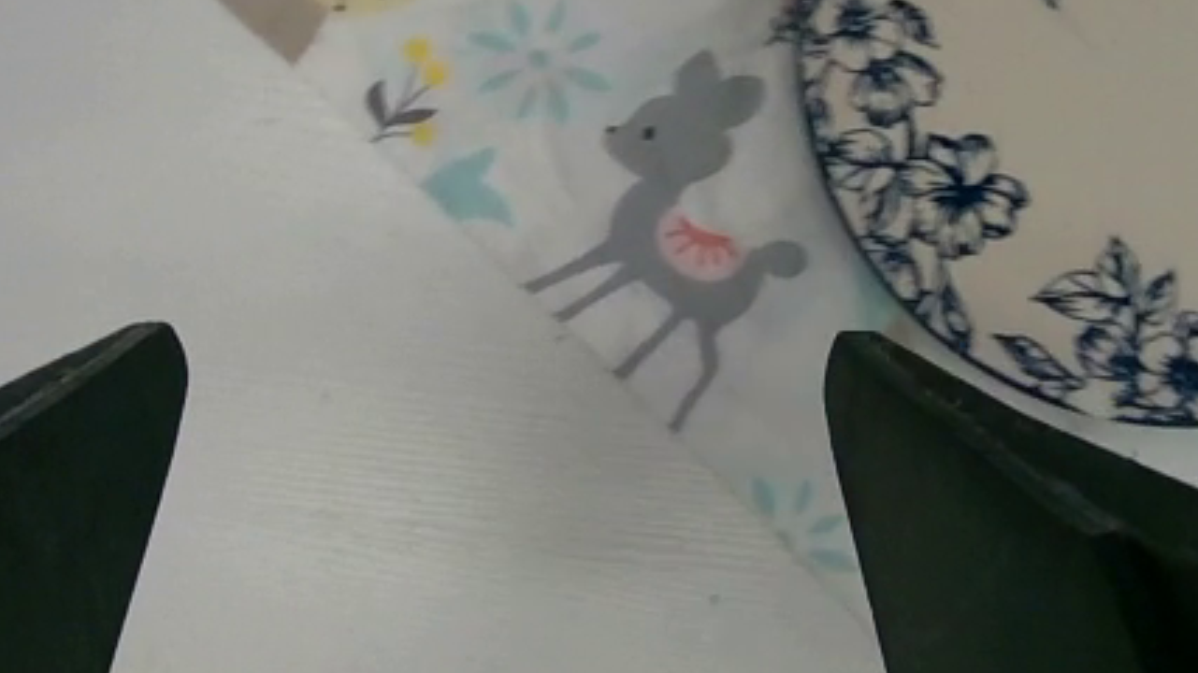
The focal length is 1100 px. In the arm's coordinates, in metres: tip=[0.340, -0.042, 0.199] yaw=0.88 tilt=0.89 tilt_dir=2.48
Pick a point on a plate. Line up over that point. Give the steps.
Plate: pixel (1174, 40)
Where the gripper would land: (551, 282)
Gap right in the picture ~ 0.177 m
Gap up in the picture ~ 0.071 m
Picture right, in the arm's axes = (cos(yaw), sin(yaw)) = (cos(0.88), sin(0.88)) = (0.637, 0.771)
Picture up, in the arm's axes = (-sin(yaw), cos(yaw)) = (-0.771, 0.637)
Move = gap right * picture right + gap up * picture up = 0.177 * (0.637, 0.771) + 0.071 * (-0.771, 0.637) = (0.058, 0.182) m
Target = tip + move = (0.340, -0.042) + (0.058, 0.182) = (0.398, 0.140) m
Distance to move = sqrt(0.058**2 + 0.182**2) = 0.191 m
Lined up to begin with (within 0.02 m)? 0.191 >= 0.02, so no
